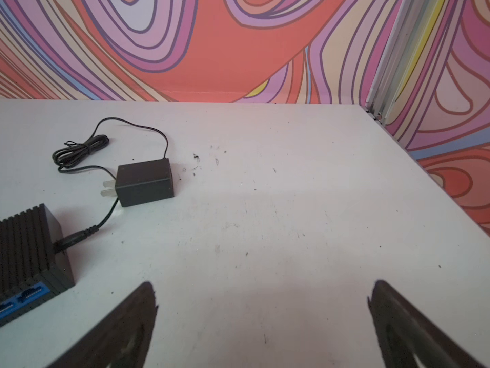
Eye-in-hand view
fingertips to the plug seen at (142, 184)	16.6 cm
